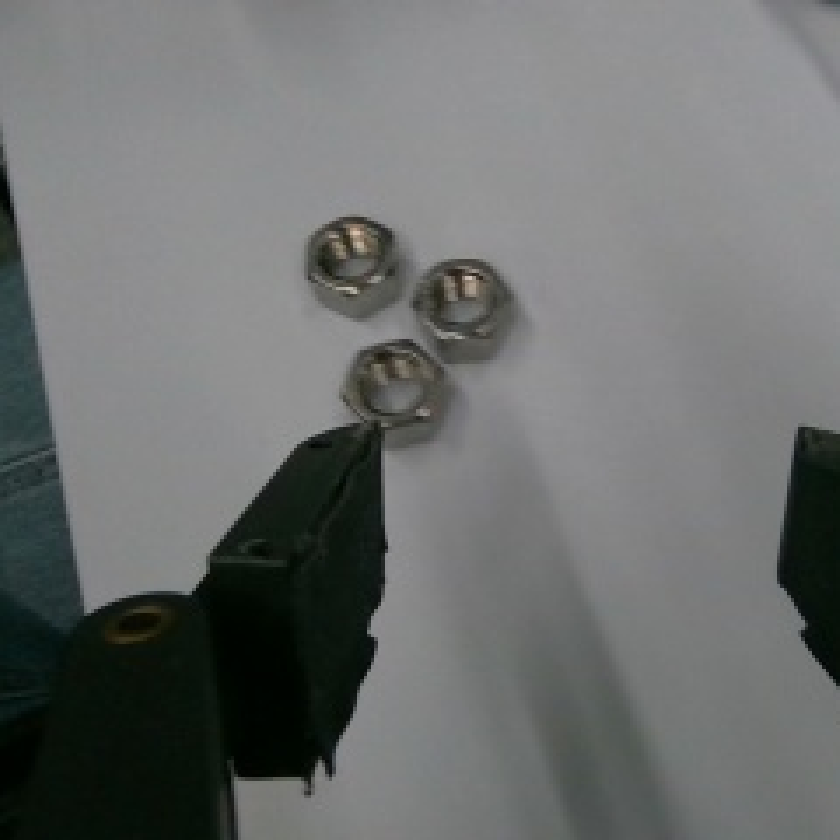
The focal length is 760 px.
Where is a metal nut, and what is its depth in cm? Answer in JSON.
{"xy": [463, 295], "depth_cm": 18.5}
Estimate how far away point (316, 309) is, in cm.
18.6
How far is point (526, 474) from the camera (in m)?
0.168
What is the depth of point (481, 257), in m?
0.190
